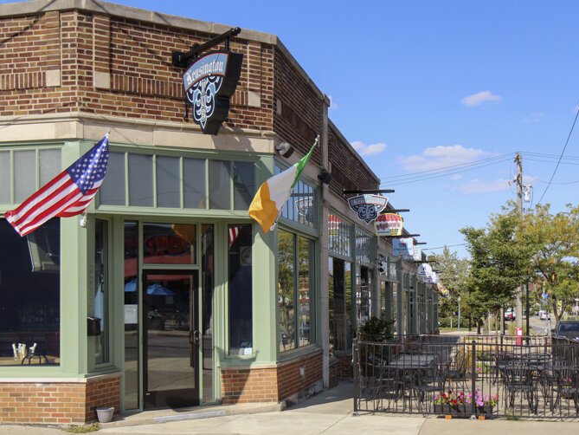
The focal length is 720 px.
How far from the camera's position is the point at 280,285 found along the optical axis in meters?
12.2

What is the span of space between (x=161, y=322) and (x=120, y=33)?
4.37m

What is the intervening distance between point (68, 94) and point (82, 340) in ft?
11.4

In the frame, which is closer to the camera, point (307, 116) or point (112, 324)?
point (112, 324)

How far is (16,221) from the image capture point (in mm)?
9569

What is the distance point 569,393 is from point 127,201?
749 cm

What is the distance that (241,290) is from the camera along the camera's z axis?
11548 mm

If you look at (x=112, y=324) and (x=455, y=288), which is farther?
(x=455, y=288)

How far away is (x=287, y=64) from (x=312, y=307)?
4.77 m

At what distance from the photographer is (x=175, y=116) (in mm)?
11016

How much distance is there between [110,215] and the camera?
418 inches

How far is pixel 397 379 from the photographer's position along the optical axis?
40.3 ft

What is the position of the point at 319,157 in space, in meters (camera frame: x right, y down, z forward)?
(0.63, -1.26, 15.19)

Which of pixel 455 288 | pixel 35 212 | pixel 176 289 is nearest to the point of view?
pixel 35 212

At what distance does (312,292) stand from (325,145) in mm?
3348

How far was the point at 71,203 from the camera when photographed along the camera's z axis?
950 cm

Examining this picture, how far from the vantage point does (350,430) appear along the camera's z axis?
9.97m

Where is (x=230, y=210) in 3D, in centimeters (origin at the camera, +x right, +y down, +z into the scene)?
(-92, -11, 1130)

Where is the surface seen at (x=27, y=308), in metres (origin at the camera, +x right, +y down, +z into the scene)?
(-3.73, 1.30, 10.28)

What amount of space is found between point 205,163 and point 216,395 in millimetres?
3610

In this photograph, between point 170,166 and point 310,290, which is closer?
point 170,166

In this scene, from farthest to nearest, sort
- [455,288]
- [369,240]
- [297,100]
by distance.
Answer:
[455,288] > [369,240] > [297,100]

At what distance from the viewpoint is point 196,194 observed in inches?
438
